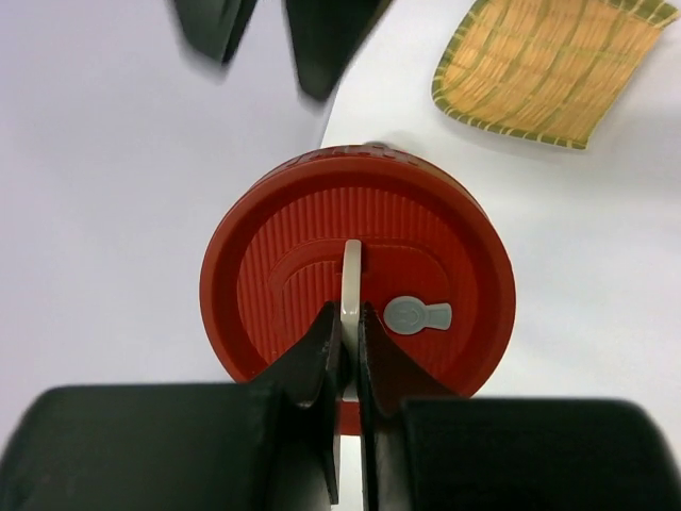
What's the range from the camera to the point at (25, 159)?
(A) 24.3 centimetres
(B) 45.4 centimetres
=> (B)
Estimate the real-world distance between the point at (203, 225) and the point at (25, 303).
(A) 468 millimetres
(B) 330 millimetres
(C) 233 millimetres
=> (C)
